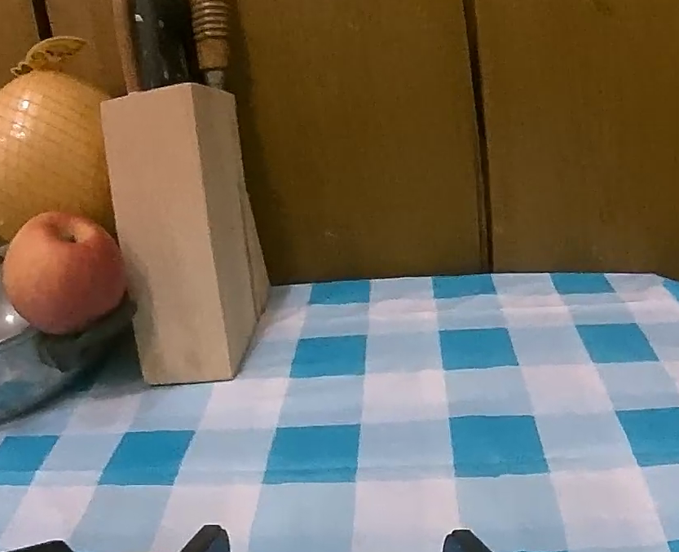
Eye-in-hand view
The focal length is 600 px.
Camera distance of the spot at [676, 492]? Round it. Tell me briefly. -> Roughly 29 cm.
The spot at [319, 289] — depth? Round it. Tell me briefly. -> Approximately 58 cm.
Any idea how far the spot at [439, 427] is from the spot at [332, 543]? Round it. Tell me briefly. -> It comes to 11 cm.
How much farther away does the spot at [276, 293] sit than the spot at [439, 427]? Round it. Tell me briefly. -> 21 cm, approximately.
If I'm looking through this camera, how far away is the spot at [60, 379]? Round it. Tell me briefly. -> Close to 44 cm.
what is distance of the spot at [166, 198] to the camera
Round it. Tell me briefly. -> Somewhere near 42 cm.
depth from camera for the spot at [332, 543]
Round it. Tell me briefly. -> Roughly 29 cm from the viewpoint.
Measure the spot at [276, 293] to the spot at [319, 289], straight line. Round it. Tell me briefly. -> About 4 cm, straight-line.
